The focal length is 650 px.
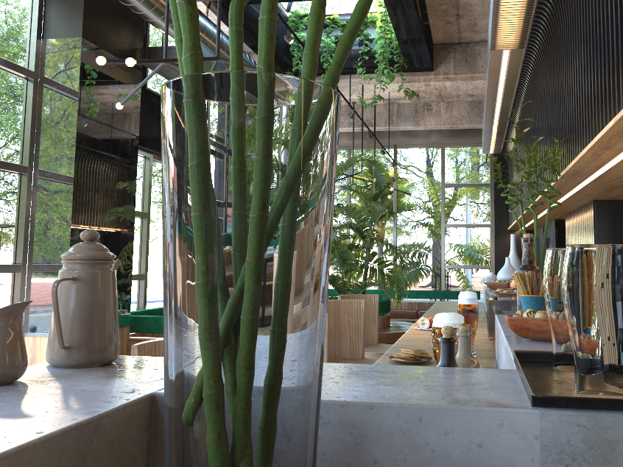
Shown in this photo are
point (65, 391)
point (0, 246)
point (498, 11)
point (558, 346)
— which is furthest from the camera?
point (0, 246)

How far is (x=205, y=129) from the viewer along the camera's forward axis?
0.65 metres

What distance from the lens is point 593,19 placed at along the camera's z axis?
11.6ft

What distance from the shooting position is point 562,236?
9.26 meters

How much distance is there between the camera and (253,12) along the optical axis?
23.8 ft

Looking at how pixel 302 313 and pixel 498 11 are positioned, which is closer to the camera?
pixel 302 313

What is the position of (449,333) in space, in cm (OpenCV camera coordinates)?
(25, 18, 120)

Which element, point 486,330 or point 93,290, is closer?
point 93,290

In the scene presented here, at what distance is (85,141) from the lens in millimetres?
5768

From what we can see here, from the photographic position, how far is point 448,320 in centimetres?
207

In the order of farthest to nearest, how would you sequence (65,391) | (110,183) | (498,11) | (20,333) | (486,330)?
(110,183)
(486,330)
(498,11)
(20,333)
(65,391)

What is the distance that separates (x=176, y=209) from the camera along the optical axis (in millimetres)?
676

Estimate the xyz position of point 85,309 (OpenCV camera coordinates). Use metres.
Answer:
(-0.38, 0.13, 1.15)

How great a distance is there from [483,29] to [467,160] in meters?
4.82

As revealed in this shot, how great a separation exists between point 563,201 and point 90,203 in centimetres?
460

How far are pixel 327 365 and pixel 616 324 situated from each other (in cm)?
50

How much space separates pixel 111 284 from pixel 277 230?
621 millimetres

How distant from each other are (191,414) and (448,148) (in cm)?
1281

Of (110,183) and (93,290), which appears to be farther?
(110,183)

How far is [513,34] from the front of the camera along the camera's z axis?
101 inches

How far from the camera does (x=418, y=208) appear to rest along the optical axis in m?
13.1

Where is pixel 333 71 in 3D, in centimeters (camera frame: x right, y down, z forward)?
(2, -18, 72)

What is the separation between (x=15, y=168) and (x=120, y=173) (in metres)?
1.01
